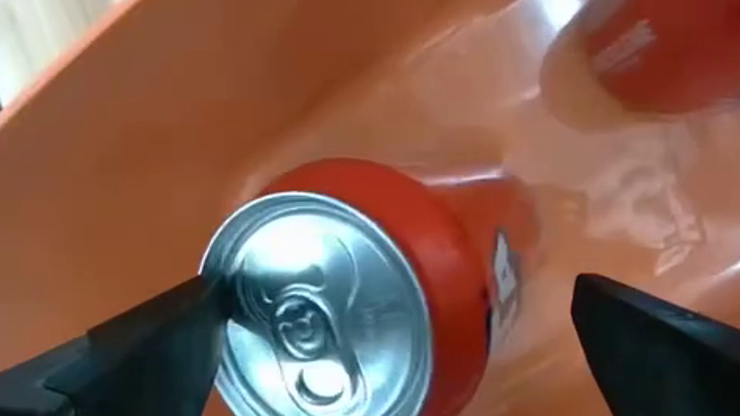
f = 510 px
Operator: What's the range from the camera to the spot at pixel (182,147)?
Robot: approx. 0.178 m
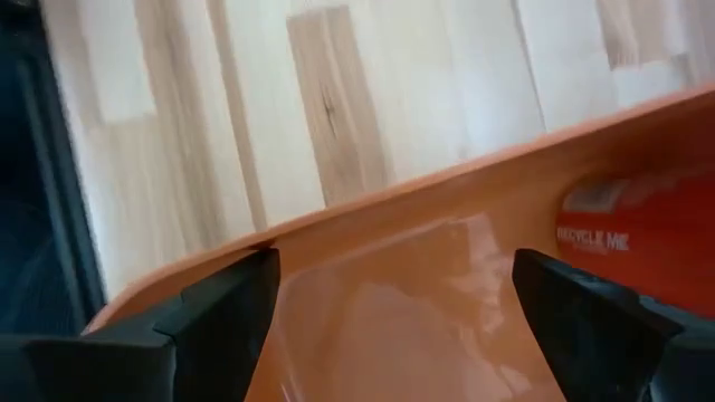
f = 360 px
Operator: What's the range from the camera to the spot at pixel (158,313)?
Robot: approx. 0.066 m
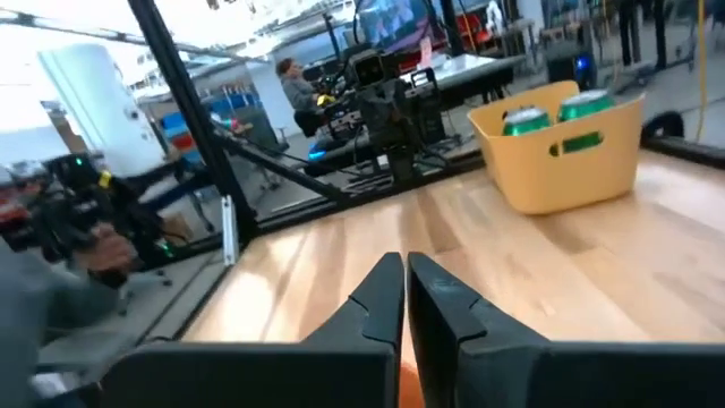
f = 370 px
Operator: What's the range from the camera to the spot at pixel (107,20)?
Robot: approx. 3.692 m
